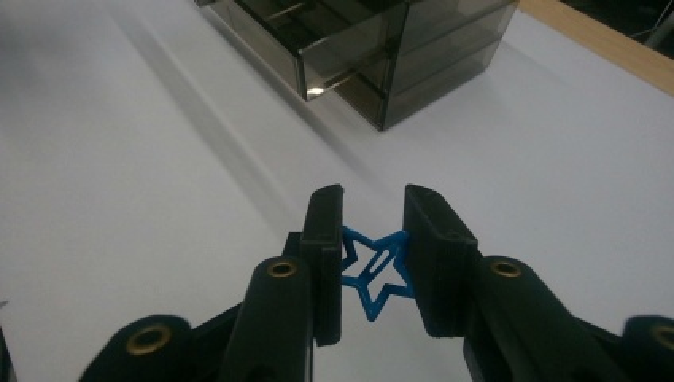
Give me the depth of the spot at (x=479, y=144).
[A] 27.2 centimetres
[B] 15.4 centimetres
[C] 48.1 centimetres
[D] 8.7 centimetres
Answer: [A]
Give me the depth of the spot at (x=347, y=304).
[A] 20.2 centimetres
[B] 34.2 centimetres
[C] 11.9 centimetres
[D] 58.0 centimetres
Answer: [A]
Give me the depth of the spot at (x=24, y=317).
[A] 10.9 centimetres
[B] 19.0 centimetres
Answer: [B]
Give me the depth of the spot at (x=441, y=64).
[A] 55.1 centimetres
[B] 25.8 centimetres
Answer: [B]
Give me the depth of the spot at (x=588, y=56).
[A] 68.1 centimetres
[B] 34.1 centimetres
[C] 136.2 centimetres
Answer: [B]
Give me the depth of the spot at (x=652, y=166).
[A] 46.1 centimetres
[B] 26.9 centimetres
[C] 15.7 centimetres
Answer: [B]
